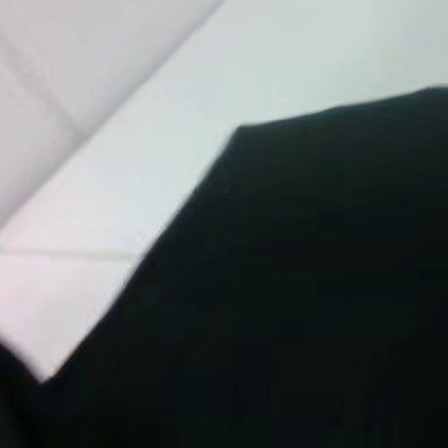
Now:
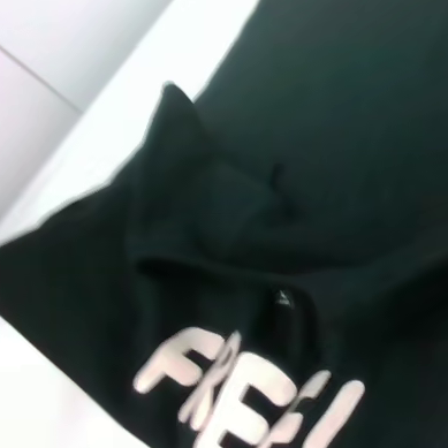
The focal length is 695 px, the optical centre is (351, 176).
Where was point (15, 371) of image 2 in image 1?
out of view
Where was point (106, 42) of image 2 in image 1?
out of view
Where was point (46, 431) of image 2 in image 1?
out of view
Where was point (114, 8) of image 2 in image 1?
out of view
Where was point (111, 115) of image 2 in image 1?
out of view
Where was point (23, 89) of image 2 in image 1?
out of view
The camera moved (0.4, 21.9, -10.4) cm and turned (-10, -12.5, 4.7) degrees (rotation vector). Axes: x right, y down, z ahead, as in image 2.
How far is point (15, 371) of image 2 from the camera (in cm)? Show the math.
In image 1: out of view, so can't triangulate
Depth ≈ 51.8 cm
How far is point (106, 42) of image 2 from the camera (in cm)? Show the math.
In image 1: out of view, so can't triangulate
Depth ≈ 94.8 cm
